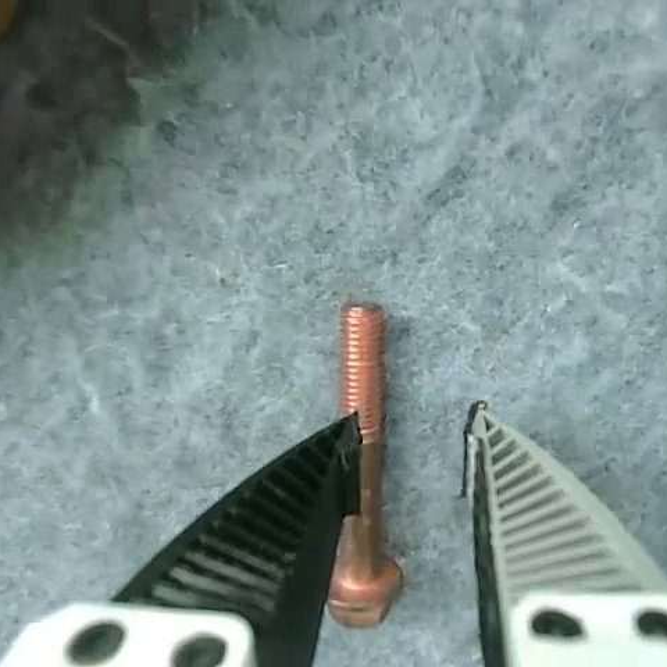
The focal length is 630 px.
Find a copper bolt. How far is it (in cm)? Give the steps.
Location: (366, 580)
Opposite edges: (363, 625), (378, 306)
Span in pixels = √((378 − 363)² + (625 − 306)²) = 319 px
Physical span ≈ 7.7 cm
Depth = focal length × physical span / span in pixels = 630 × 7.7 / 319 = 15.2 cm
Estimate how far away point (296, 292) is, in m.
0.139
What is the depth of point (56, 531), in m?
0.163
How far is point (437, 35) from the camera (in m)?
0.122
